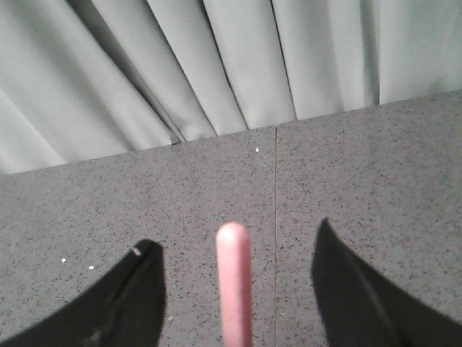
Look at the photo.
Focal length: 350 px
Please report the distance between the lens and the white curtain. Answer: Estimated at 50.9 cm.
